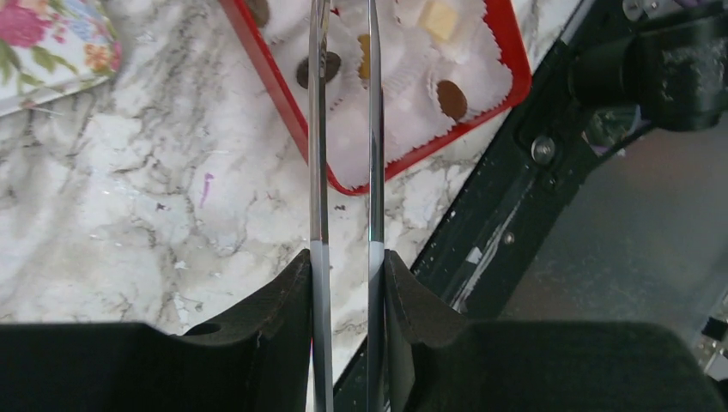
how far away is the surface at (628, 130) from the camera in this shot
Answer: I'd say 420 millimetres.
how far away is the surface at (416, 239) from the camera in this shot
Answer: I'd say 353 millimetres.
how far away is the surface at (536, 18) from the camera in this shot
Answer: I'd say 354 millimetres.
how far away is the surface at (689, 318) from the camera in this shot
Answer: I'd say 552 millimetres.
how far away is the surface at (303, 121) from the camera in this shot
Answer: I'd say 239 millimetres.
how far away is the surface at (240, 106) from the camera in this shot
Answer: I'd say 275 millimetres.
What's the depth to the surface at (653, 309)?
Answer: Depth: 515 millimetres.
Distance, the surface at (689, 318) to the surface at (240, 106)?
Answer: 683 millimetres or so.
